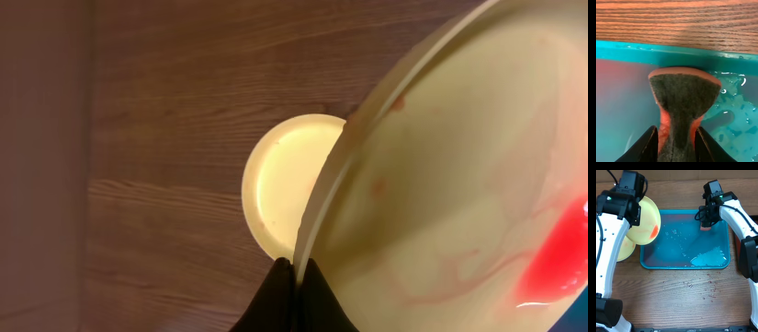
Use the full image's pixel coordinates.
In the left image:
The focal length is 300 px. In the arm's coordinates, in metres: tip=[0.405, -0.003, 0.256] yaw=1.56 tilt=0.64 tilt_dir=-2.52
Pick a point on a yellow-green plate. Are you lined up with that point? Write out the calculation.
Yellow-green plate: pixel (441, 184)
Where the gripper would land if it went straight down: (389, 209)
Gap right in the picture ≈ 0.045 m
Gap up in the picture ≈ 0.028 m
Picture right, in the arm's axes = (cos(yaw), sin(yaw)) = (cos(1.56), sin(1.56)) = (0.011, 1.000)
Picture up, in the arm's axes = (-sin(yaw), cos(yaw)) = (-1.000, 0.011)
Move = gap right × picture right + gap up × picture up = 0.045 × (0.011, 1.000) + 0.028 × (-1.000, 0.011) = (-0.028, 0.045) m
Goal = tip + move = (0.405, -0.003) + (-0.028, 0.045) = (0.377, 0.042) m
Length of the move = √((-0.028)² + 0.045²) = 0.053 m
Lined up (within 0.02 m)? 0.053 ≥ 0.02, so no
